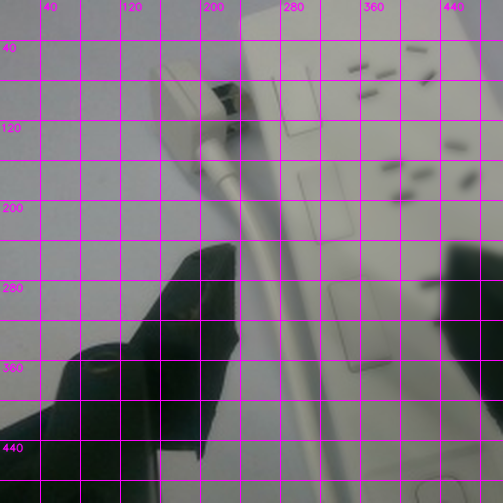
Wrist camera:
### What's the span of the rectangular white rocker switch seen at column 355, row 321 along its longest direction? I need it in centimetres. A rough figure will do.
3

